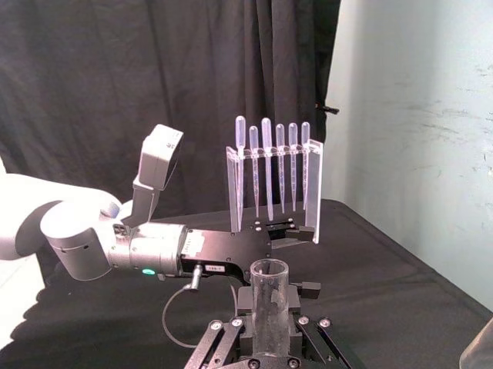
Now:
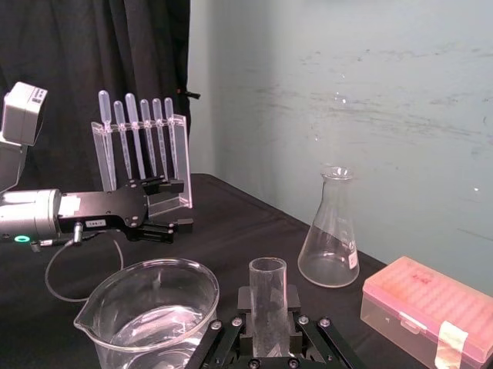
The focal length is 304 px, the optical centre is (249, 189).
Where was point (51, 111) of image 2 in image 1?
[198, 123]
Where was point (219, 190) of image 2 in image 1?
[351, 224]
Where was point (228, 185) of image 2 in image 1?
[362, 220]
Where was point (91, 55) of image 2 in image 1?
[236, 73]
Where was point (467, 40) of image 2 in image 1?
out of view
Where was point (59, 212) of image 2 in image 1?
[183, 251]
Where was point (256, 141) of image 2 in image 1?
[401, 165]
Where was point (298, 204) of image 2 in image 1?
[450, 249]
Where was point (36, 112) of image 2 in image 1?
[167, 159]
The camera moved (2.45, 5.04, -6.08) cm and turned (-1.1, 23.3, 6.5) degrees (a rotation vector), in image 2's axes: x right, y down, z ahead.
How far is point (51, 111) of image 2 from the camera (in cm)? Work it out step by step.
In image 1: (198, 123)
Lens distortion: small
Corrected for the turn = (198, 123) rotated by (1.1, -23.3, -6.5) degrees = (43, 120)
Disparity in y = 120 - 111 = 9 px, too small to triangulate
Estimated depth: about 102.4 cm
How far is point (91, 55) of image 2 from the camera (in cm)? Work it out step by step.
In image 1: (236, 73)
Lens distortion: small
Corrected for the turn = (236, 73) rotated by (1.1, -23.3, -6.5) degrees = (86, 62)
Disparity in y = 62 - 55 = 7 px, too small to triangulate
Estimated depth: about 95.1 cm
